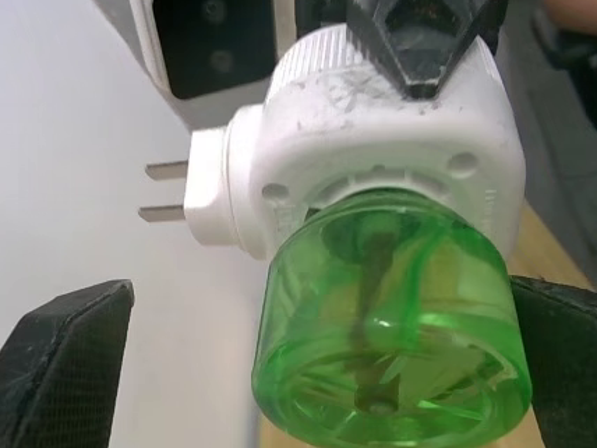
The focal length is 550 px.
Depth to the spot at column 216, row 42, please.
~183 mm
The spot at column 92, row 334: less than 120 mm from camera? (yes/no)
yes
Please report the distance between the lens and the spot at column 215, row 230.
~115 mm
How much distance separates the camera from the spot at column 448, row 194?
~102 mm
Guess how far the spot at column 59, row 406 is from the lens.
~65 mm
